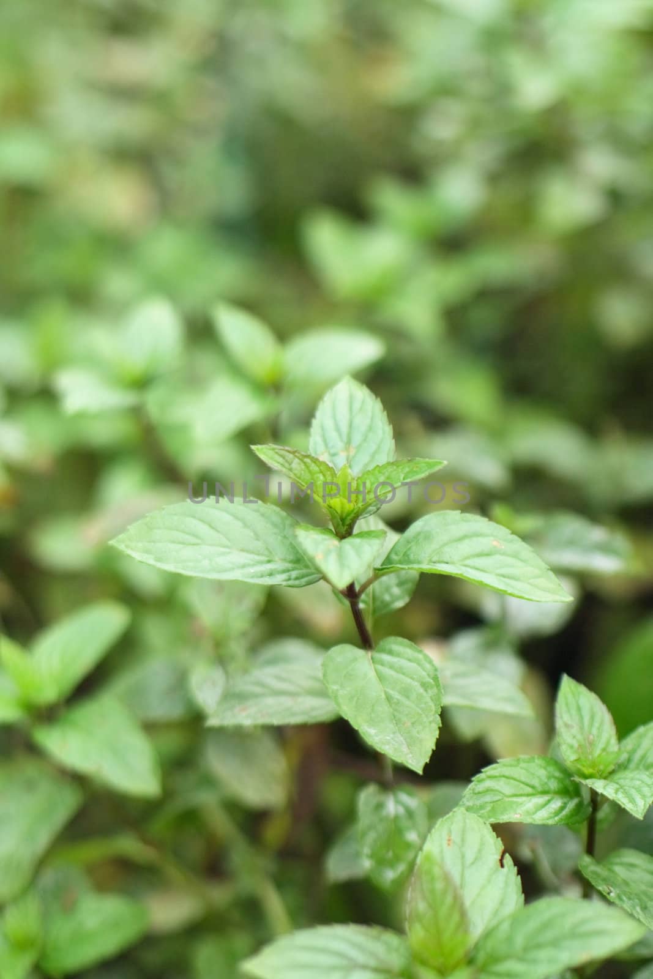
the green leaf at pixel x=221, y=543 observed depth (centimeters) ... 21.5
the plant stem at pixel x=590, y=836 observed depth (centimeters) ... 22.4
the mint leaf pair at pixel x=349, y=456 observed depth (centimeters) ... 23.3
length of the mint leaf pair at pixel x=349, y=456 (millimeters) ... 38
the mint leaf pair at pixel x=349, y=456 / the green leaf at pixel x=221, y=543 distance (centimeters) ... 3.5
